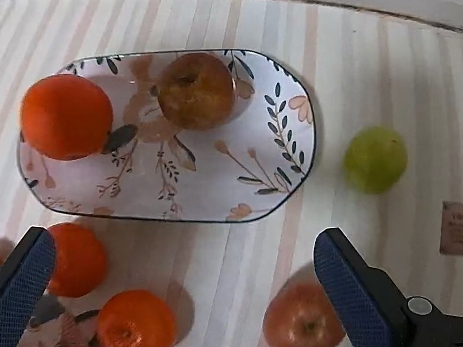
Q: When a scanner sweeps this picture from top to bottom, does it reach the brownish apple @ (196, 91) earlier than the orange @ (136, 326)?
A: yes
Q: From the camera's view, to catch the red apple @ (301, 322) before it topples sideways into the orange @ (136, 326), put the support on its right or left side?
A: left
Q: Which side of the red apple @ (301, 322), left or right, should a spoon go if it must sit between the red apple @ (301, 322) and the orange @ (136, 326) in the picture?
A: left
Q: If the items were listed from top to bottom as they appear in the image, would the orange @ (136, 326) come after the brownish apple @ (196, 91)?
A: yes
